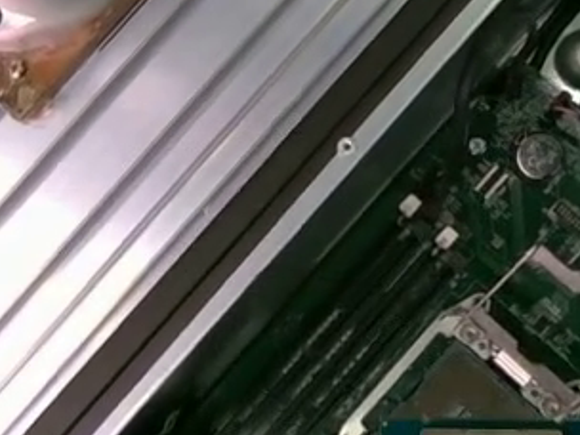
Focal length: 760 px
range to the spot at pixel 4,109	40 cm
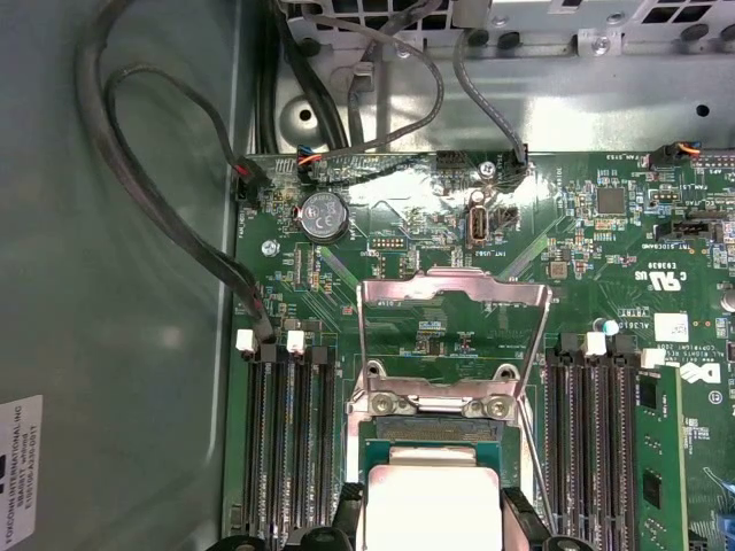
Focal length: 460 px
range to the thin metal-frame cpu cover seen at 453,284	14 cm
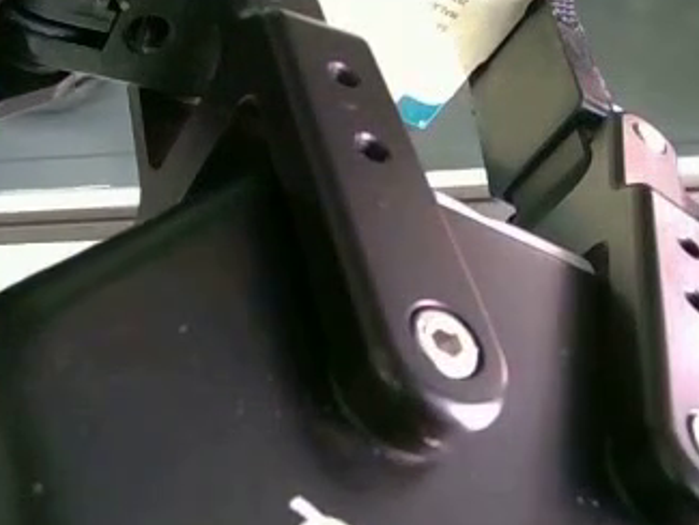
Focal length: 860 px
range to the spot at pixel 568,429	7 cm
